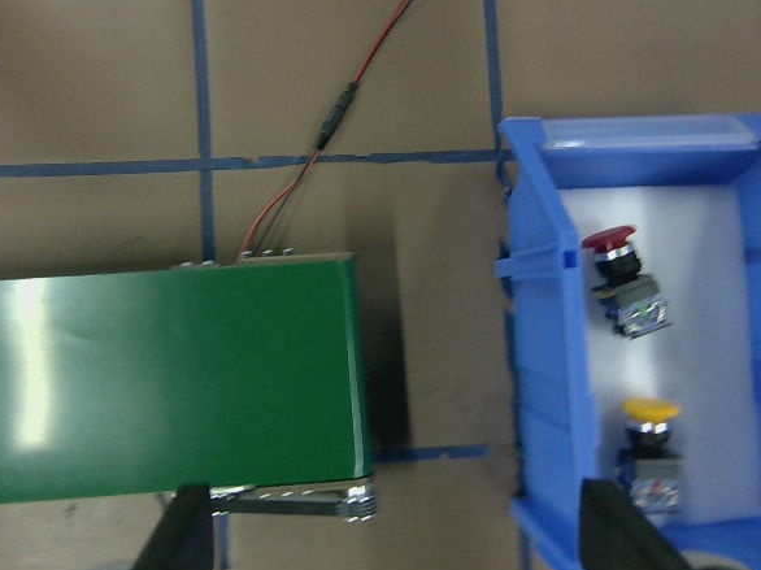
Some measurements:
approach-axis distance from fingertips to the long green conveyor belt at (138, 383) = 24.1cm.
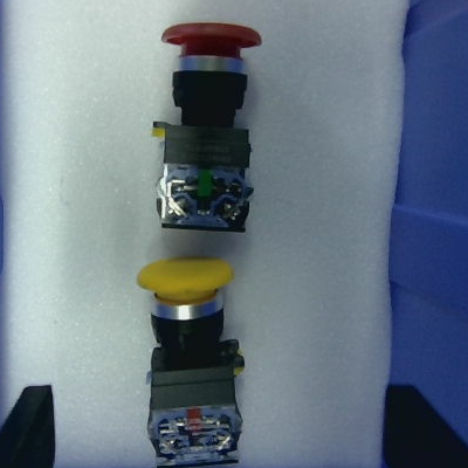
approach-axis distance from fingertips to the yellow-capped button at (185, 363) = 5.2cm.
